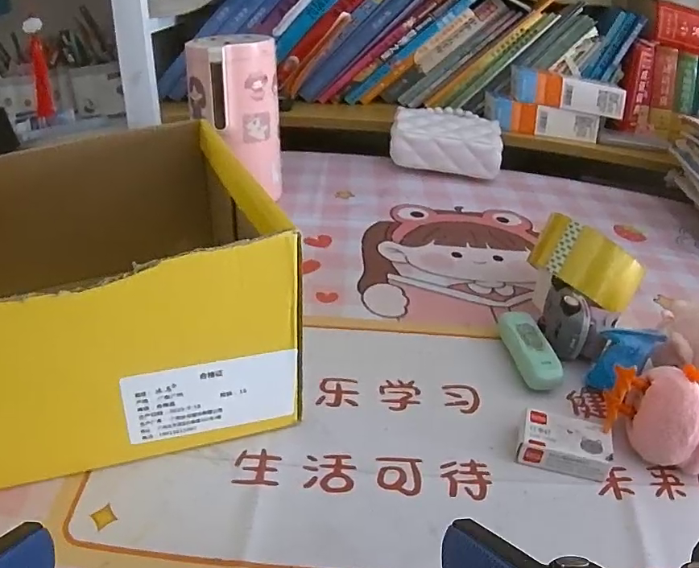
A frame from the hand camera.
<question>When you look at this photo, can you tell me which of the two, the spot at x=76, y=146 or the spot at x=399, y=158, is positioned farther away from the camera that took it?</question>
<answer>The spot at x=399, y=158</answer>
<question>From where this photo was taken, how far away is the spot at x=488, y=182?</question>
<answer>About 65.4 centimetres</answer>
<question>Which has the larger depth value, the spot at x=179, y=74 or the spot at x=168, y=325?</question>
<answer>The spot at x=179, y=74</answer>
